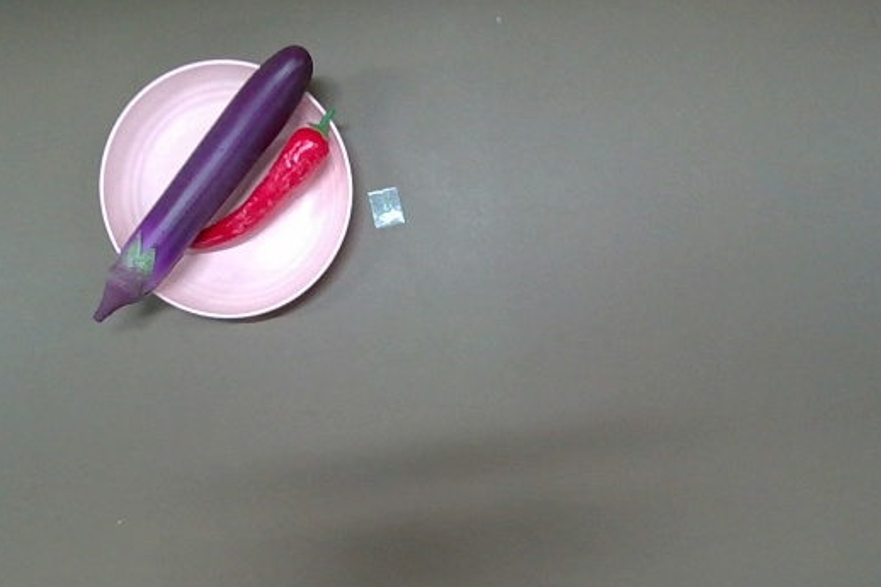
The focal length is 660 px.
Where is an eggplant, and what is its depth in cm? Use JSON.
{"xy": [216, 169], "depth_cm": 48.1}
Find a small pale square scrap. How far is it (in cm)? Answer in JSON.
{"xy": [385, 208], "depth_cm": 53.5}
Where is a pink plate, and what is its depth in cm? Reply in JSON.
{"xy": [267, 276], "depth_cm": 53.3}
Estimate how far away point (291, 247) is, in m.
0.532
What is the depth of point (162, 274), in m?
0.496
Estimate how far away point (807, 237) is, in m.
0.533
